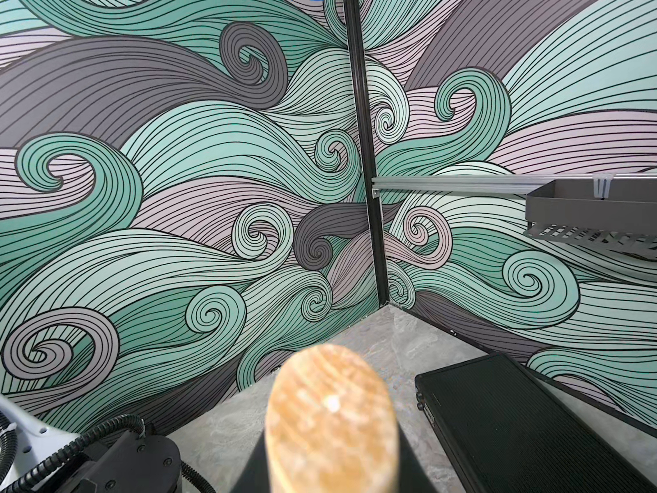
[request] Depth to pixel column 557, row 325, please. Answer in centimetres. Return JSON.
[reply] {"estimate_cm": 58.8}
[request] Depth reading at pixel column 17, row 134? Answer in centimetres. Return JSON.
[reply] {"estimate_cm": 46.3}
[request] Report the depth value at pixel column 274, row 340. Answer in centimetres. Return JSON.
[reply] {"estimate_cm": 80.2}
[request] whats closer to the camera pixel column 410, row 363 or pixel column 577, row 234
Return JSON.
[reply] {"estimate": "pixel column 577, row 234"}
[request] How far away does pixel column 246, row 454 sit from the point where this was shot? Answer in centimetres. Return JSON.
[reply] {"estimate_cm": 53.7}
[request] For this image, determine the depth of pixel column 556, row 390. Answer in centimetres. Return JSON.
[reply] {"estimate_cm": 57.5}
